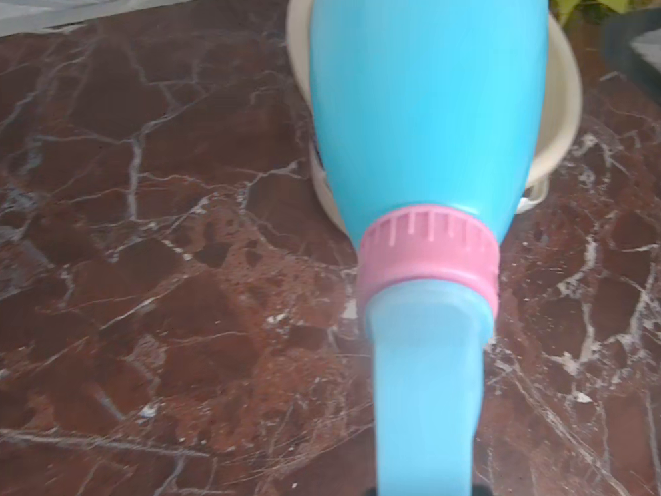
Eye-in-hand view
**Question:** Depth to the point at (655, 258), please. Measure in millimeters. Say it as you would aloud.
**Answer:** Four hundred seventy-nine millimetres.

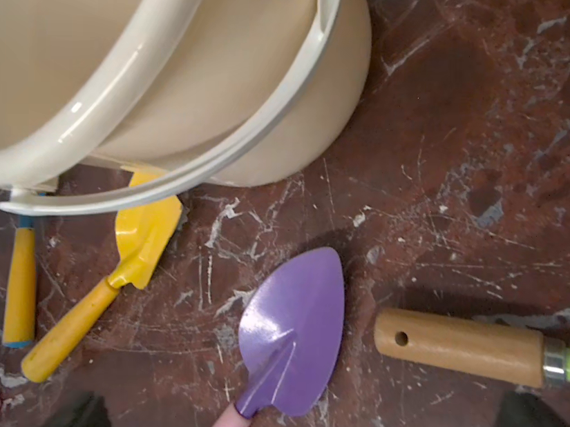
**Question:** Depth to the point at (535, 66), please. Measure in millimeters. Say it as you would aloud.
**Answer:** Two hundred forty-three millimetres.

